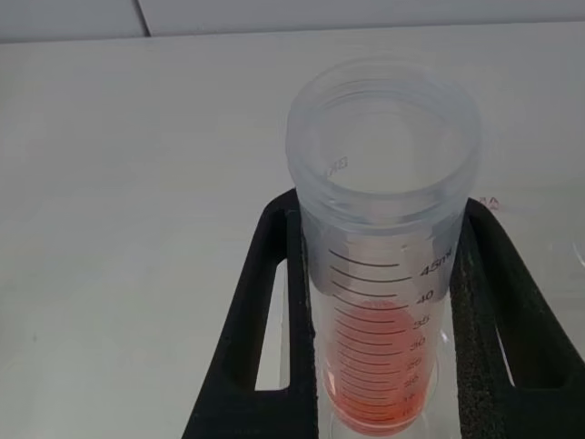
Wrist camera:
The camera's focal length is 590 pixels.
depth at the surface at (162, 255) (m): 0.27
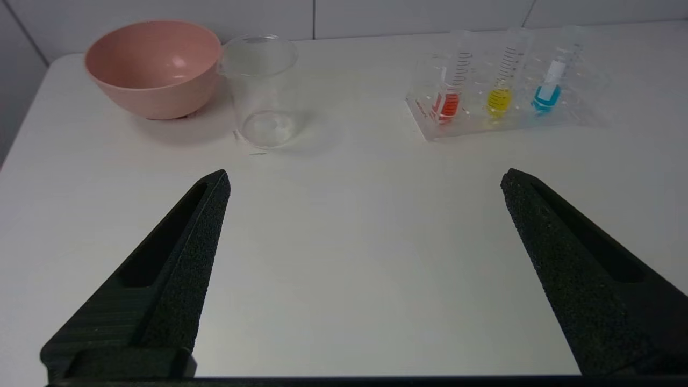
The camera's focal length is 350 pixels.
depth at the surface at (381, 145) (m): 0.43
